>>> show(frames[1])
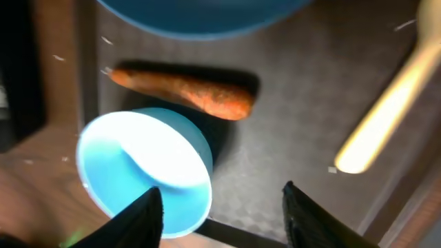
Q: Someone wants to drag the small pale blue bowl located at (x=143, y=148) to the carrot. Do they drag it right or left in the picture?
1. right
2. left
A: 1. right
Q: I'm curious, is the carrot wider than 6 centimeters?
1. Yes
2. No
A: 2. No
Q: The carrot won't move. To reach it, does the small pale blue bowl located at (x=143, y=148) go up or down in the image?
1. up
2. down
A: 1. up
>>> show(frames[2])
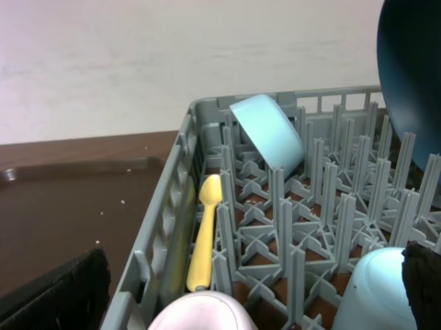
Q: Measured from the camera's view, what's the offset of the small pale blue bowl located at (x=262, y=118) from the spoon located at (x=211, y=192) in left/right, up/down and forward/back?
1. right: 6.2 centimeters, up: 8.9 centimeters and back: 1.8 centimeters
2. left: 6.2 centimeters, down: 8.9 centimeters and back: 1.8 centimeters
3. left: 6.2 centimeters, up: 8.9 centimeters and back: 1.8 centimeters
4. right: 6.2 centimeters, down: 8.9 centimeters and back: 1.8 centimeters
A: 1. right: 6.2 centimeters, up: 8.9 centimeters and back: 1.8 centimeters
